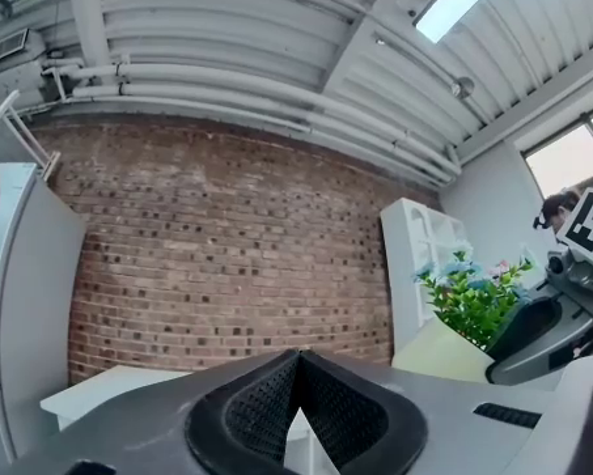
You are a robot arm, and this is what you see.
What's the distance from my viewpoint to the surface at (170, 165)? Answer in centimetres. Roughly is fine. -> Roughly 118 centimetres
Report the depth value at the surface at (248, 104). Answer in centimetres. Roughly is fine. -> Roughly 128 centimetres
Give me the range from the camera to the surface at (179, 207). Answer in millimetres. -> Roughly 1115 millimetres
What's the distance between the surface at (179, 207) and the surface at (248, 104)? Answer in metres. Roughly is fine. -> Roughly 0.87 metres
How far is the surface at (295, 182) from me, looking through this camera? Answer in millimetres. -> Roughly 1480 millimetres
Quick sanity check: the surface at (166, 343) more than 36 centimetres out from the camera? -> Yes
